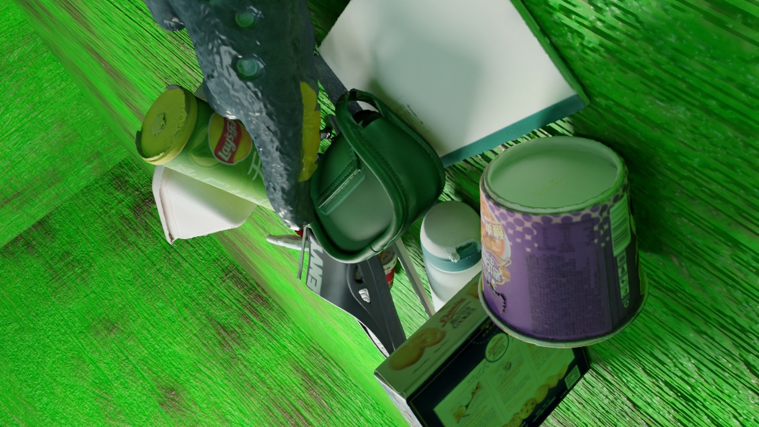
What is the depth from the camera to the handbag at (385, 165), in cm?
47.0
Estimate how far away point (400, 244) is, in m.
0.636
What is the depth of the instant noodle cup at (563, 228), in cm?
35.0
